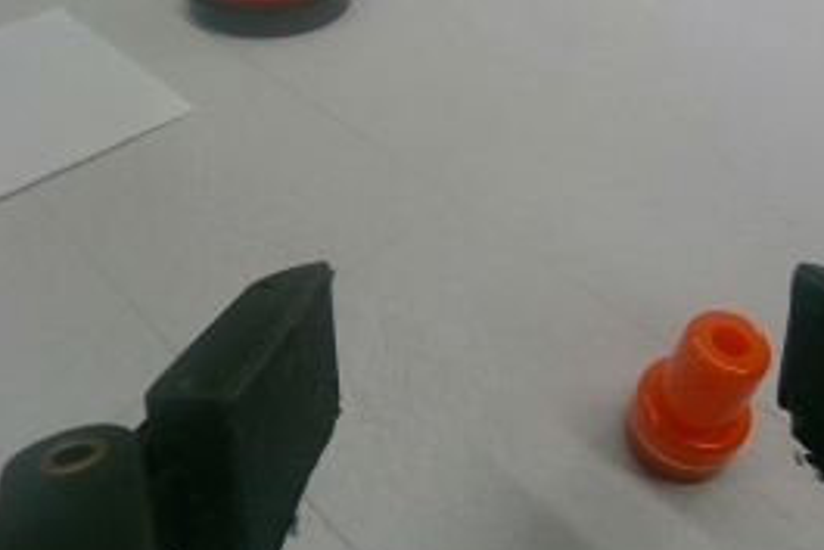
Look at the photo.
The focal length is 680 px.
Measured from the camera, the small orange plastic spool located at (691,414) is 0.143 m away.
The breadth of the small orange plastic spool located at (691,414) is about 0.025 m.
